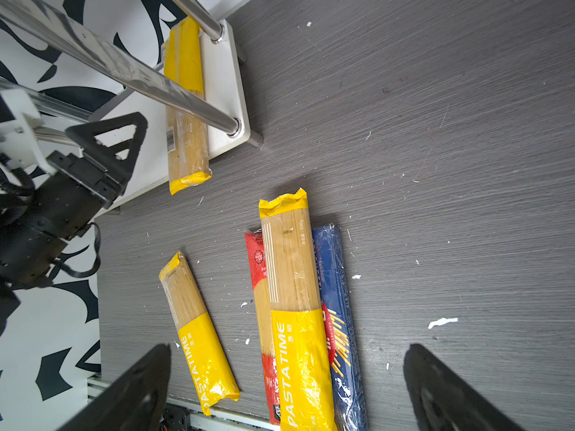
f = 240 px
The spot at pixel (308, 19) or the spot at pixel (308, 376), farther from camera?
A. the spot at pixel (308, 19)
B. the spot at pixel (308, 376)

A

Is it the case that the spot at pixel (217, 254) lies farther from the camera than the spot at pixel (468, 275)?
A. No
B. Yes

B

The spot at pixel (441, 24) vs the spot at pixel (131, 388): is the first one nearer the camera?
A. No
B. Yes

A

How much distance lies between the spot at pixel (308, 376) and the spot at pixel (131, 388), point to point?
A. 89 millimeters
B. 200 millimeters
C. 134 millimeters
D. 299 millimeters

D

Quick one: depth of the spot at pixel (538, 387)?
A. 249 millimeters
B. 160 millimeters

A

